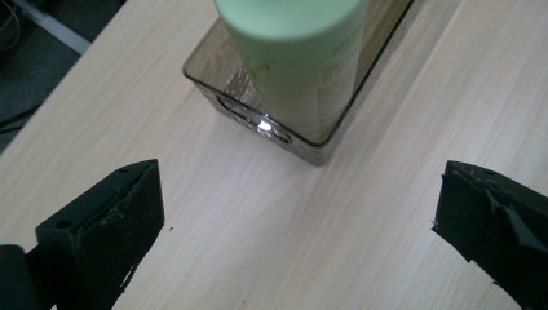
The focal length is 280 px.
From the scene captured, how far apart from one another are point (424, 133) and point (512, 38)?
0.469ft

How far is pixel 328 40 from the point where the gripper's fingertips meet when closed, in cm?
6.6

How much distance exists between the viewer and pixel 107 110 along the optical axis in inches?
14.34

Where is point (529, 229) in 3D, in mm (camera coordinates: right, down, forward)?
(57, 16, 62)

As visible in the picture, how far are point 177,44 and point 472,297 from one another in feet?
1.395

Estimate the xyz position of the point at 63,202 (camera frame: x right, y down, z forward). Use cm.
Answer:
(-25.6, 5.7, 33.9)

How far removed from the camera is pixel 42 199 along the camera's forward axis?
346 millimetres

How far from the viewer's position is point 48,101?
387 mm

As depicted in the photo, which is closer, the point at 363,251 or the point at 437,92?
the point at 363,251

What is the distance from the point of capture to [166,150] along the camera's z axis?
0.333 metres

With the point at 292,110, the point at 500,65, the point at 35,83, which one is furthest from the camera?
the point at 35,83

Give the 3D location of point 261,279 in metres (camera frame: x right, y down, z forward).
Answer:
(-0.012, 0.122, 0.275)

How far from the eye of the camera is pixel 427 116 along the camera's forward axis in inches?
11.34

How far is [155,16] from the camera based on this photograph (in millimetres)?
395

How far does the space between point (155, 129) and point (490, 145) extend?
36.3 centimetres

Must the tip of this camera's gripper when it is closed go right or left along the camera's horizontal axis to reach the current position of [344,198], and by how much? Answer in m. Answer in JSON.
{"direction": "right", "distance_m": 0.061}

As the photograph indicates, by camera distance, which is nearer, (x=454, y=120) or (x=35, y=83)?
(x=454, y=120)

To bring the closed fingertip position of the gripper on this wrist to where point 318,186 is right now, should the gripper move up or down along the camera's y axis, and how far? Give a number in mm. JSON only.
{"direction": "down", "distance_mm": 25}

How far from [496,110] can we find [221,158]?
28.9cm

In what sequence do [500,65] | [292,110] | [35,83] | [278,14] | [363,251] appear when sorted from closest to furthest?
[278,14] < [292,110] < [363,251] < [500,65] < [35,83]

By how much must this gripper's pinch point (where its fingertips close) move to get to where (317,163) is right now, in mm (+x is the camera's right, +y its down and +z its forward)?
(34, 1, 169)

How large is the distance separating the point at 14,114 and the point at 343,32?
5.292ft

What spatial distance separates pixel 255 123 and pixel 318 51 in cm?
15.0

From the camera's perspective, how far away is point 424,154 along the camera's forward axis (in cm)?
27.8

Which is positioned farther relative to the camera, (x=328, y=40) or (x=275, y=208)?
(x=275, y=208)

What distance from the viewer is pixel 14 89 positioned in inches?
49.93

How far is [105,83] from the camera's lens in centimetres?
37.7
